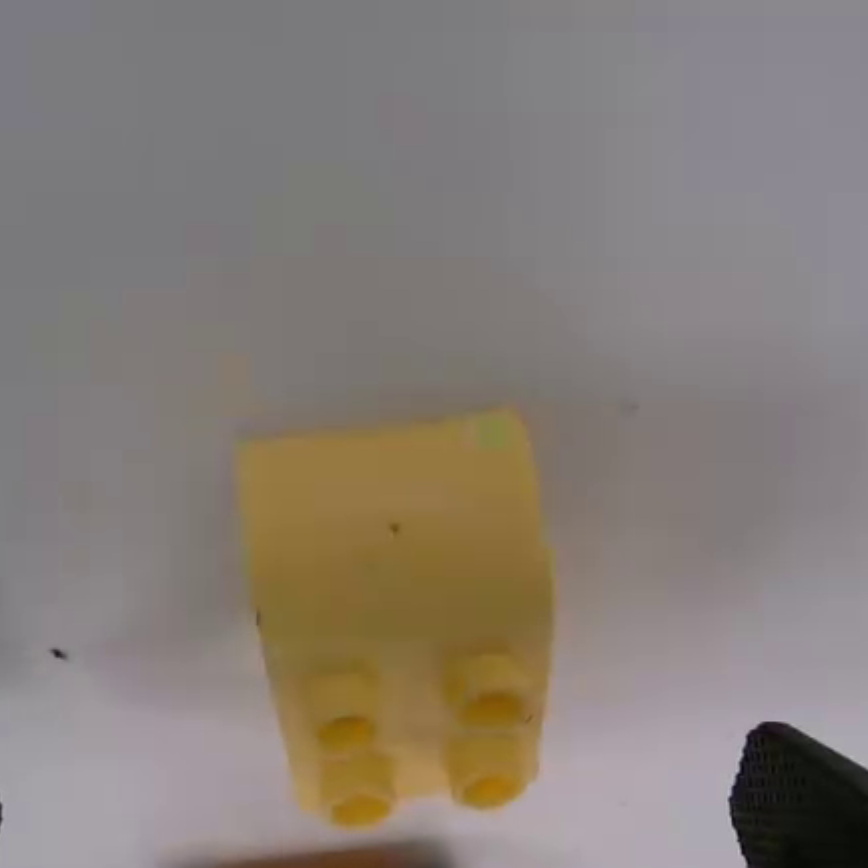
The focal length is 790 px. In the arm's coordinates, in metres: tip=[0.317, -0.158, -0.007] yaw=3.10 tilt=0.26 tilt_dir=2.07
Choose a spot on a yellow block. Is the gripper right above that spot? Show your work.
Yellow block: at (393, 540)
Where the gripper would land: (367, 772)
Offset right in the picture ≈ 0.004 m
Offset up in the picture ≈ 0.031 m
Picture right, in the arm's axes = (cos(yaw), sin(yaw)) = (cos(3.10), sin(3.10)) = (-0.999, 0.042)
Picture up, in the arm's axes = (-sin(yaw), cos(yaw)) = (-0.042, -0.999)
Move = offset right · picture right + offset up · picture up = 0.004 · (-0.999, 0.042) + 0.031 · (-0.042, -0.999) = (-0.005, -0.031) m
Target = tip + move = (0.317, -0.158) + (-0.005, -0.031) = (0.312, -0.189) m
Length of the move = √((-0.005)² + (-0.031)²) = 0.031 m
Lined up (within 0.02 m)? 0.031 ≥ 0.02, so no
